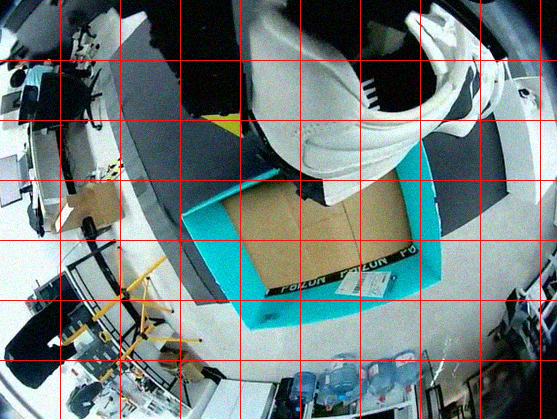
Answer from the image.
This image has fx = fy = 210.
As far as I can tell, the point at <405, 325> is 137 cm from the camera.
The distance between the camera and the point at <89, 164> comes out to 154 cm.
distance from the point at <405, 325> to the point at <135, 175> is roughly 217 cm
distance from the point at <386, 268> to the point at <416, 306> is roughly 149 cm
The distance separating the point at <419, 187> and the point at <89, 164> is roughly 274 cm.
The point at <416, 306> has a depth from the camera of 130 cm.
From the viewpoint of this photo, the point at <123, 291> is 128 cm away.
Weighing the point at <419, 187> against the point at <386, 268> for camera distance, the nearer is the point at <419, 187>.
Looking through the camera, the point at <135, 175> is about 51 cm away.
